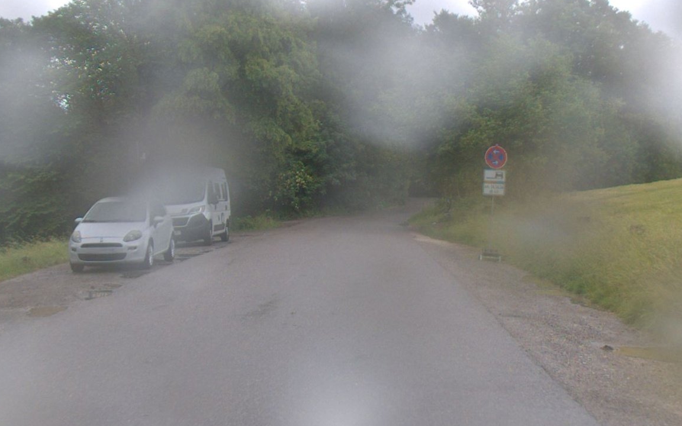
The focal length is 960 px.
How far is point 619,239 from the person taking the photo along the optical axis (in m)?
15.1

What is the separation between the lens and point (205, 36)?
152 ft

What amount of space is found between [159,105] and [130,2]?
8429 millimetres

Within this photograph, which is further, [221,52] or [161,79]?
[161,79]

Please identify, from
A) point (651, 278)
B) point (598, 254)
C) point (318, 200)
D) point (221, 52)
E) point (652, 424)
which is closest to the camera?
point (652, 424)

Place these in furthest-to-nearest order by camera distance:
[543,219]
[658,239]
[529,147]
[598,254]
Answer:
1. [529,147]
2. [543,219]
3. [598,254]
4. [658,239]

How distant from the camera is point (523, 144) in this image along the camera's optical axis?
37.9 m

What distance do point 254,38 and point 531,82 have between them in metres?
16.3

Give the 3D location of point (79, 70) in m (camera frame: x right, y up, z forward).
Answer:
(-14.08, 7.29, 51.17)

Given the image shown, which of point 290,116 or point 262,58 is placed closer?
point 262,58

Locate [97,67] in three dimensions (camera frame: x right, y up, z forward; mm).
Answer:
(-11883, 6794, 46587)

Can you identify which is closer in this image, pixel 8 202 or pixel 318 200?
pixel 8 202

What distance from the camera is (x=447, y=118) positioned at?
128 ft

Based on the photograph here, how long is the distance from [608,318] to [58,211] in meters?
39.2

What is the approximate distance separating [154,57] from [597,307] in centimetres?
3638

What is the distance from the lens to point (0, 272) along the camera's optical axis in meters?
19.4

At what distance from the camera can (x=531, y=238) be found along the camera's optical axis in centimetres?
2421

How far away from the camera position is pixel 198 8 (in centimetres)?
4702

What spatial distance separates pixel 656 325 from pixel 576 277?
536cm

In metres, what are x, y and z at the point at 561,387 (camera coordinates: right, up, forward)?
(1.71, -1.29, 7.48)

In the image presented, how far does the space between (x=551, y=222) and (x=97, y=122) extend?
30766 millimetres

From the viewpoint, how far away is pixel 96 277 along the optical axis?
1930cm

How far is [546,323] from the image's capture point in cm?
1182
